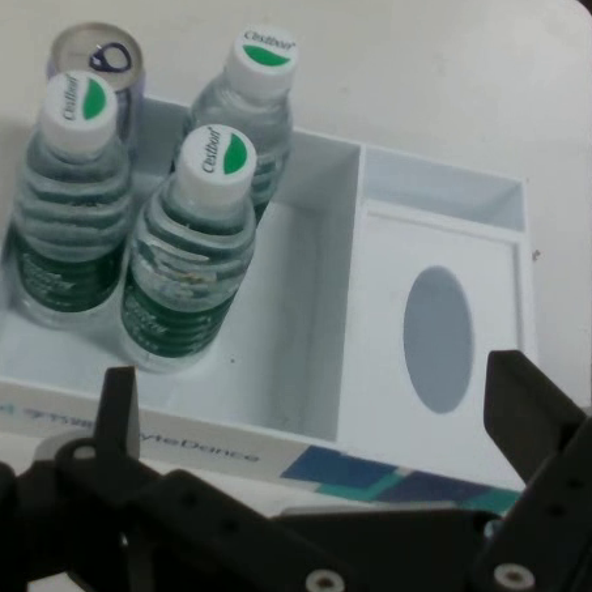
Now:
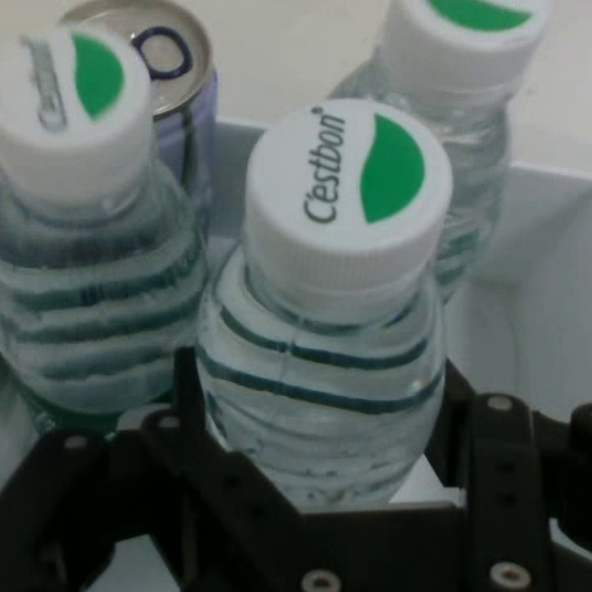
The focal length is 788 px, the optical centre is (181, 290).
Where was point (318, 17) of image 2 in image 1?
[210, 28]
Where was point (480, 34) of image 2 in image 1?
[268, 67]
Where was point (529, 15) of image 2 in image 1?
[289, 59]
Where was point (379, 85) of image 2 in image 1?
[227, 87]
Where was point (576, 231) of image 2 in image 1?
[350, 176]
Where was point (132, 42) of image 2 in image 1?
[99, 50]
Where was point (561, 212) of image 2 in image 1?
[342, 165]
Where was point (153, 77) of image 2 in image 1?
[110, 71]
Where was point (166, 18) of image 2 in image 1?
[118, 37]
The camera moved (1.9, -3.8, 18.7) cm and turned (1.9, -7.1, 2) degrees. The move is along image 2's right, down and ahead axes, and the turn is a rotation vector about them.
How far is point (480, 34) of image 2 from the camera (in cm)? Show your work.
Match in image 1: (268, 67)
Lens distortion: small
Without the rotation = (268, 67) rotated by (-1.9, 7.1, -2) degrees = (360, 86)
Shift in x = 360 − 480 = -120 px
Pixels from centre = 360 − 181 = 179 px
Depth = (focal length × move right − pixels from centre × move ahead) / shift = (788 × 1.9 − 179 × 18.7) / (-120) = (1497.2 − 3347.3) / (-120) = -1850.1 / (-120) = 15.4 cm
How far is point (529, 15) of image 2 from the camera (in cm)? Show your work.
Match in image 1: (289, 59)
Lens distortion: small
Without the rotation = (289, 59) rotated by (-1.9, 7.1, -2) degrees = (381, 76)
Shift in x = 381 − 529 = -148 px
Pixels from centre = 381 − 181 = 200 px
Depth = (focal length × move right − pixels from centre × move ahead) / shift = (788 × 1.9 − 200 × 18.7) / (-148) = (1497.2 − 3740) / (-148) = -2242.8 / (-148) = 15.2 cm
